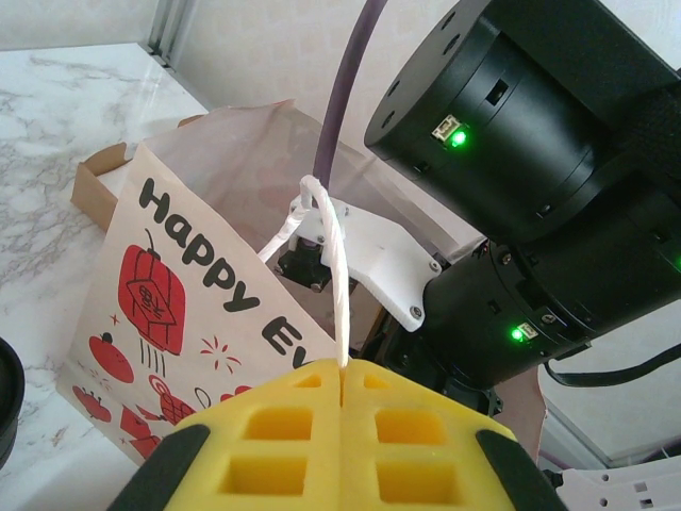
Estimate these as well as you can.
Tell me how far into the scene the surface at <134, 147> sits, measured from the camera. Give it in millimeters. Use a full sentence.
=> Measured from the camera, the surface at <134, 147> is 509mm away.
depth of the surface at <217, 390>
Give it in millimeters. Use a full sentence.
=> The distance between the lens and the surface at <217, 390> is 206mm.
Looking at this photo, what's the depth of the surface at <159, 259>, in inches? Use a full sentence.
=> The surface at <159, 259> appears at a camera distance of 7.3in.
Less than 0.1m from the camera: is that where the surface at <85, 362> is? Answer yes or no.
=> no
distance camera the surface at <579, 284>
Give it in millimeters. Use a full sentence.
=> Seen from the camera, the surface at <579, 284> lies at a depth of 141mm.
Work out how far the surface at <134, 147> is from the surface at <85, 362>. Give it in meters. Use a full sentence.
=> The surface at <85, 362> lies at a distance from the surface at <134, 147> of about 0.323m.
